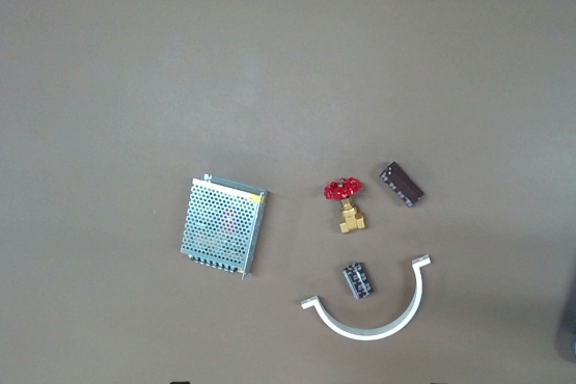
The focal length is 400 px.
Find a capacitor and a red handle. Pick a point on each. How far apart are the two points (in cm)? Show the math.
Capacitor: at (358, 278), depth ≈ 58.1 cm
Red handle: at (343, 189), depth ≈ 54.3 cm
Difference across the image ≈ 12.5 cm
Depth difference = 58.1 − 54.3 = 3.8 cm
Distance = √(difference across the image² + depth difference²) = √(12.5² + 3.8²) = 13.1 cm
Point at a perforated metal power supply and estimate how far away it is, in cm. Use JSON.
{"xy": [223, 222], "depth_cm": 57.1}
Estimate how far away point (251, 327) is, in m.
0.635
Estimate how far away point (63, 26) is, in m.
0.567
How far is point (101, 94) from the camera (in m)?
0.582
